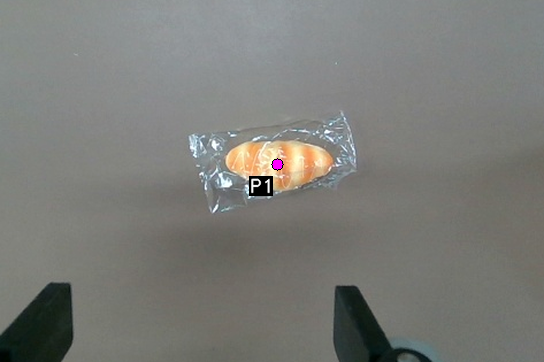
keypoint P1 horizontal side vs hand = Right
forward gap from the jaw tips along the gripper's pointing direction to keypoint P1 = 382 mm
